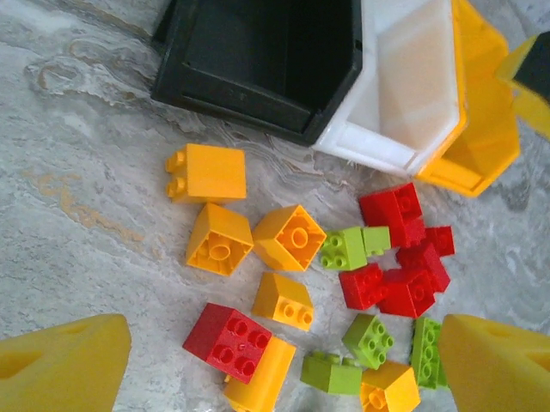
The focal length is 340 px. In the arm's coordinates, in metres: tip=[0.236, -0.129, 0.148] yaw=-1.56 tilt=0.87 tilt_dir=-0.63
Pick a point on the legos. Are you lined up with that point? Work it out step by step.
Legos: pixel (291, 240)
Spot straight below the gripper: (154, 303)
Error right in the image ≈ 0.073 m
Error up in the image ≈ 0.039 m
Image right, in the arm's axes = (cos(yaw), sin(yaw)) = (cos(-1.56), sin(-1.56)) = (0.011, -1.000)
Image up, in the arm's axes = (-sin(yaw), cos(yaw)) = (1.000, 0.011)
Move = error right × image right + error up × image up = 0.073 × (0.011, -1.000) + 0.039 × (1.000, 0.011) = (0.040, -0.073) m
Target = tip + move = (0.236, -0.129) + (0.040, -0.073) = (0.276, -0.202) m
Length of the move = √(0.040² + (-0.073)²) = 0.083 m
Lined up (within 0.02 m)? 0.083 ≥ 0.02, so no
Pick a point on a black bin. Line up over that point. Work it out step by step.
Black bin: pixel (259, 60)
Spot straight below the gripper: (154, 303)
Error right in the image ≈ 0.066 m
Error up in the image ≈ 0.187 m
Image right, in the arm's axes = (cos(yaw), sin(yaw)) = (cos(-1.56), sin(-1.56)) = (0.011, -1.000)
Image up, in the arm's axes = (-sin(yaw), cos(yaw)) = (1.000, 0.011)
Move = error right × image right + error up × image up = 0.066 × (0.011, -1.000) + 0.187 × (1.000, 0.011) = (0.188, -0.064) m
Target = tip + move = (0.236, -0.129) + (0.188, -0.064) = (0.424, -0.193) m
Length of the move = √(0.188² + (-0.064)²) = 0.199 m
Lined up to begin with (within 0.02 m)? 0.199 ≥ 0.02, so no
